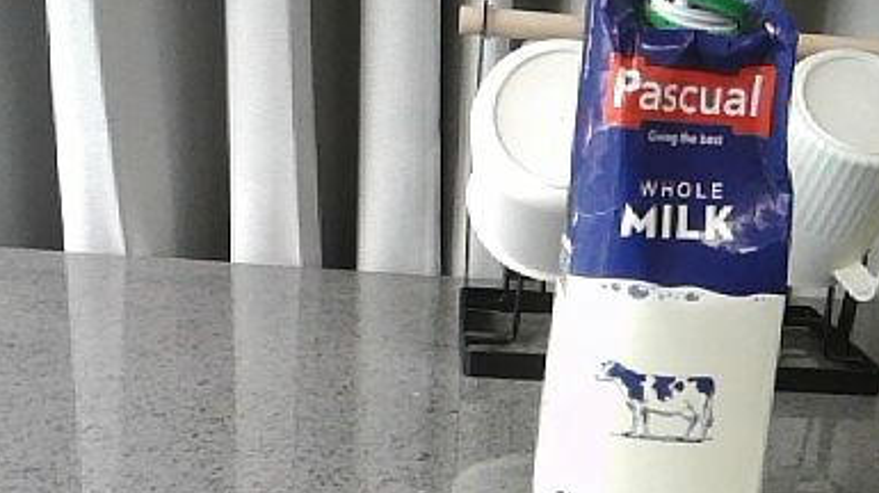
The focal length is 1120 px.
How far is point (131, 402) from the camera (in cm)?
50.0
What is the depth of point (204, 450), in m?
0.459
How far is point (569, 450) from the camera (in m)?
0.358
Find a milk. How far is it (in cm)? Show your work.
Pixel: (660, 306)
Endpoints: (562, 262), (787, 287)
Span in the image = √((787 − 562)² + (287 − 262)²) = 226 px
Physical span ≈ 6.9 cm
Distance from the camera = focal length × physical span ÷ span in the image = 1120 × 6.9 ÷ 226 = 34.2 cm
